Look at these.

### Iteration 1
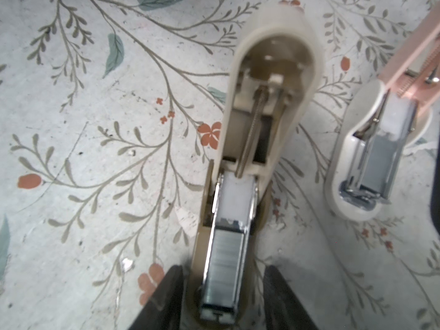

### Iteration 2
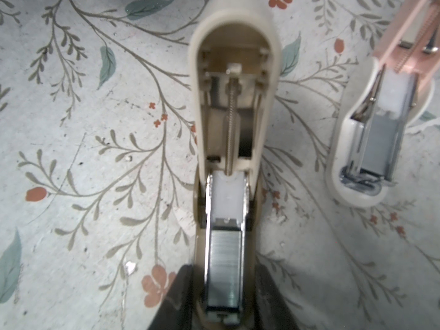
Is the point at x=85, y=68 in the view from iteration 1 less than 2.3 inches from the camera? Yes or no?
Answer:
no
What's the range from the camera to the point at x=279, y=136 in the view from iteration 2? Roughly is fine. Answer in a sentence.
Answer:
It's about 4 inches away.
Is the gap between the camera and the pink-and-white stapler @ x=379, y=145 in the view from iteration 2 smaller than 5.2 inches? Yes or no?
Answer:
yes
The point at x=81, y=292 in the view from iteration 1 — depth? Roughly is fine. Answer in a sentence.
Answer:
That's 4 inches.
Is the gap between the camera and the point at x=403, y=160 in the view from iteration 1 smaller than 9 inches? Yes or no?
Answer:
yes
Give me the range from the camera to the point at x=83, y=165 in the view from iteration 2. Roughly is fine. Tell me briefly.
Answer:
About 4 inches from the camera.
